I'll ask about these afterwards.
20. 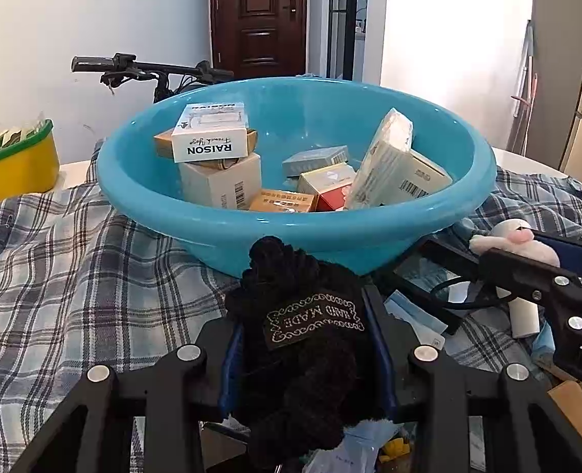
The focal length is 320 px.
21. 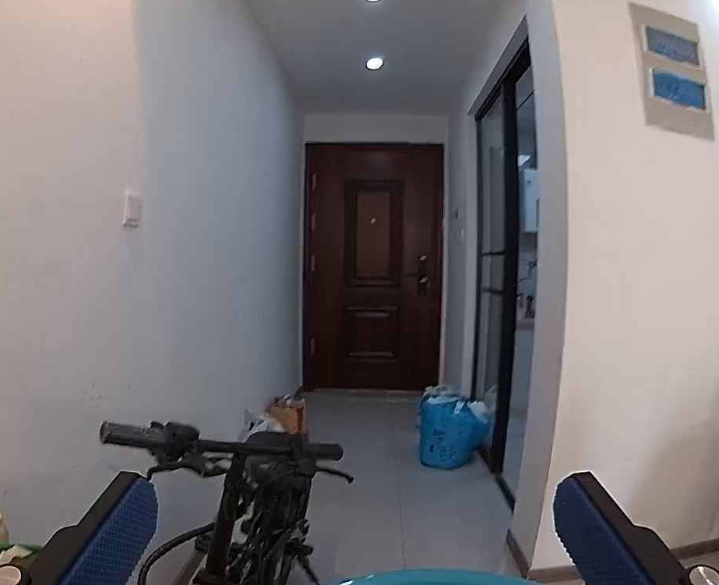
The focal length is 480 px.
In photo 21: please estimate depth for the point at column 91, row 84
Approximately 36.6 inches
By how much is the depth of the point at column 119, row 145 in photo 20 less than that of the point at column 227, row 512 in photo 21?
19.7 inches
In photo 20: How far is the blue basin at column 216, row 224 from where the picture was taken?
Approximately 5.4 inches
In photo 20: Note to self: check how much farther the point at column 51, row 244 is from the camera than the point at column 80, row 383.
Approximately 7.2 inches
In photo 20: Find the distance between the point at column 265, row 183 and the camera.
Approximately 13.6 inches
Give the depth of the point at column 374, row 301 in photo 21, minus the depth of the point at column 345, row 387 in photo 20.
160.2 inches
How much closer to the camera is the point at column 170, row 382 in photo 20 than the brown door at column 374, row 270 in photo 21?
159.8 inches
